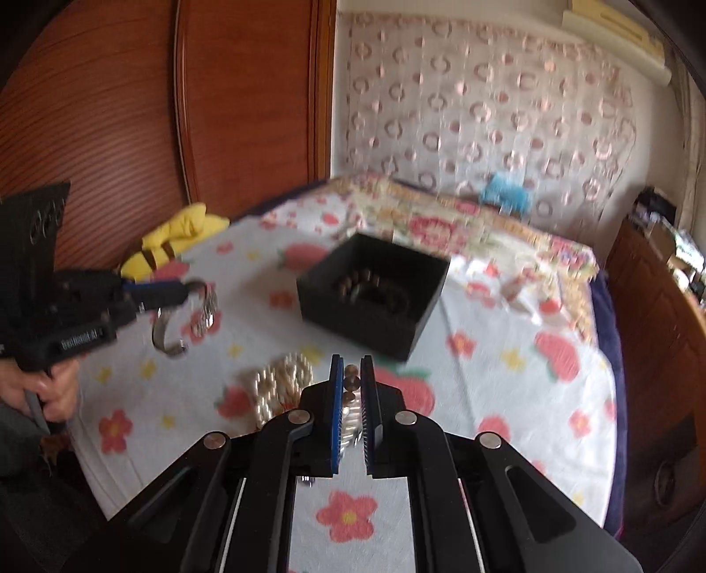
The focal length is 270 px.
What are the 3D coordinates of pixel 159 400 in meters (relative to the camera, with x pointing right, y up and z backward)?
(-0.194, -0.105, -0.209)

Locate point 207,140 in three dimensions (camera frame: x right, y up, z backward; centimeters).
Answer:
(-51.4, 55.7, -74.8)

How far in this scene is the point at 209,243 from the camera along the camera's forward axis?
0.430 meters

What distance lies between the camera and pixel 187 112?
621mm

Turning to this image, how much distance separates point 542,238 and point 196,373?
1.413 metres

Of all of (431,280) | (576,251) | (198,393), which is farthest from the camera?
(576,251)

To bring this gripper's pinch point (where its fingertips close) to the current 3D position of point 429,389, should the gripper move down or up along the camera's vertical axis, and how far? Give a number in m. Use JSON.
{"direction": "down", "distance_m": 0.051}

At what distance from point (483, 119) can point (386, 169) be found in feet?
2.983

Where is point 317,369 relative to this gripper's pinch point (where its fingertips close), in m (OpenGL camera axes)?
(-0.035, -0.033, -0.126)

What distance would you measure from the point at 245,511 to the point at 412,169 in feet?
7.355

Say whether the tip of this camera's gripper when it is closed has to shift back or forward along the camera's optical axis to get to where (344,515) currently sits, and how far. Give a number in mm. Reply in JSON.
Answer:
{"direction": "forward", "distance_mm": 24}

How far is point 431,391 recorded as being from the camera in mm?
238

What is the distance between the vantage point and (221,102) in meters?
0.708

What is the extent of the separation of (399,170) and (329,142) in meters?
0.672

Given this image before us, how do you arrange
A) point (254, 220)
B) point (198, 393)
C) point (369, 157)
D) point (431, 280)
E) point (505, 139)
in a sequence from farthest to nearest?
point (369, 157) → point (505, 139) → point (254, 220) → point (431, 280) → point (198, 393)

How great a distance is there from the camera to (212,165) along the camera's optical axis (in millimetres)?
823

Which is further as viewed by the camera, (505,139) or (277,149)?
(505,139)

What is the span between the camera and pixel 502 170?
5.262ft

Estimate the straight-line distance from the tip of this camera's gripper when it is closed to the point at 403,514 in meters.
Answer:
0.135

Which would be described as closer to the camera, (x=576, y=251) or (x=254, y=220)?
(x=254, y=220)

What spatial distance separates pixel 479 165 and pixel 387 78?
973 mm

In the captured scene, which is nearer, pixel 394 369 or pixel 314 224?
pixel 394 369

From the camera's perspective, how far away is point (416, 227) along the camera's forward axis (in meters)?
1.084

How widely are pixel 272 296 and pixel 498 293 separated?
713 mm

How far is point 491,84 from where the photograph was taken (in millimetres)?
1243

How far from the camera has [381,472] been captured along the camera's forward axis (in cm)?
6.8

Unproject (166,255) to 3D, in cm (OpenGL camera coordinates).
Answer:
(-46.8, 10.5, -56.6)
